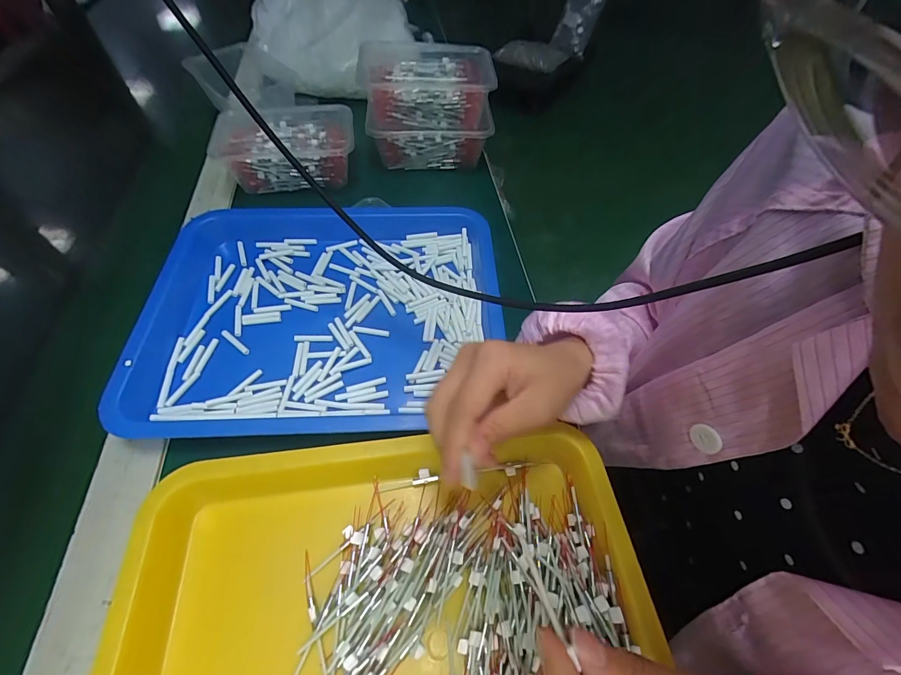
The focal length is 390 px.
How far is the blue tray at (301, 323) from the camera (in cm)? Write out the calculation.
Opposite edges: (132, 328), (505, 328)
True size ≈ 36.8 cm
Apparent size = 505 - 132 = 373 px
Distance from the camera = focal length · true size / apparent size = 390 · 36.8 / 373 = 38.5 cm
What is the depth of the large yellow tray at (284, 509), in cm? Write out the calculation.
Opposite edges: (93, 665), (667, 643)
True size ≈ 34.7 cm
Apparent size = √((667 - 93)² + (665 - 643)²) = 574 px
Distance from the camera = focal length · true size / apparent size = 390 · 34.7 / 574 = 23.6 cm
